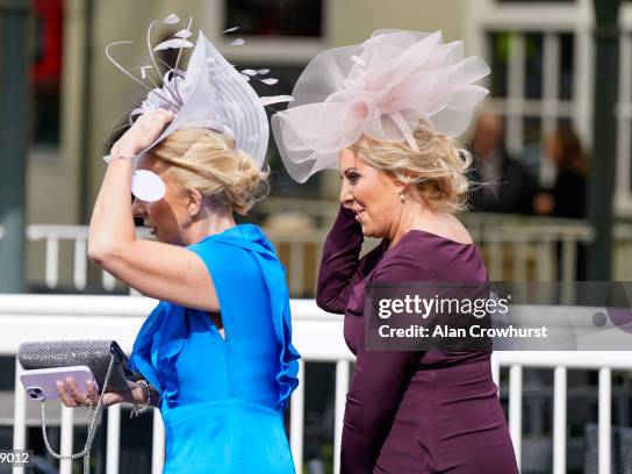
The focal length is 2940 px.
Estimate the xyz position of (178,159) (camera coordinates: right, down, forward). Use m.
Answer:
(-0.29, -0.16, 6.15)

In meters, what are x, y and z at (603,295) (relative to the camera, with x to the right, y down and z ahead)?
(0.70, 0.14, 7.20)

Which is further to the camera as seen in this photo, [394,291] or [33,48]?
[33,48]

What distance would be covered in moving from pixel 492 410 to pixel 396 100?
26.1 inches

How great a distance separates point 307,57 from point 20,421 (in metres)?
16.8

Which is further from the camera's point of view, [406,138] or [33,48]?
[33,48]

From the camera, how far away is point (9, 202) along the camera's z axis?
46.5ft

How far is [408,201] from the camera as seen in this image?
6001mm

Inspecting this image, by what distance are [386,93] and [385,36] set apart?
0.16 m

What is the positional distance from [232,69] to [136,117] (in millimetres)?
284

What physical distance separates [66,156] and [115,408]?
18524mm

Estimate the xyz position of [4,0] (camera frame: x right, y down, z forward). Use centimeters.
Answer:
(-145, -110, 1365)

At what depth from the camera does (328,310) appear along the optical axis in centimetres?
672

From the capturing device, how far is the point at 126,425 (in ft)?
29.2

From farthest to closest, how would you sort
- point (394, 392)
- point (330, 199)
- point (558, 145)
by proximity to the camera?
point (330, 199) > point (558, 145) > point (394, 392)

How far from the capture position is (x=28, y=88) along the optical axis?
46.9 ft

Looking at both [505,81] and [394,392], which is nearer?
[394,392]

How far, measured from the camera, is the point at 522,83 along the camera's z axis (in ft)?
76.0

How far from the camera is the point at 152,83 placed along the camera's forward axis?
653 centimetres

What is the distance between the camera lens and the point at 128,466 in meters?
8.47

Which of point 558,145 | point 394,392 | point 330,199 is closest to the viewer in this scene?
point 394,392

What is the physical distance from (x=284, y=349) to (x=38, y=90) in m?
20.9

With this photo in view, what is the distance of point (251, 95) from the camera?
641 centimetres
